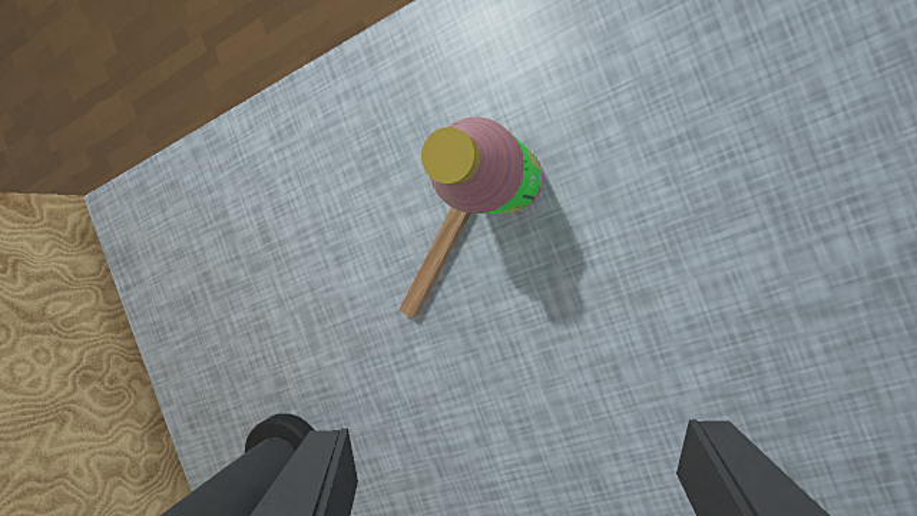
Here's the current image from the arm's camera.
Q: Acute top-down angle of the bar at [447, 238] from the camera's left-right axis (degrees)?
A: about 62°
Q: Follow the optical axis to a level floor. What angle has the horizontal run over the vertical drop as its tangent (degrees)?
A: about 17°
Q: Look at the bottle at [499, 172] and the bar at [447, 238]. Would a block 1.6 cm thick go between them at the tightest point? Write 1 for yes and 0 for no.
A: 0
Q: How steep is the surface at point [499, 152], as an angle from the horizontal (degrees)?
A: about 63°
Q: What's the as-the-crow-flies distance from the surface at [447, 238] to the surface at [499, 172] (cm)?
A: about 15.2 cm
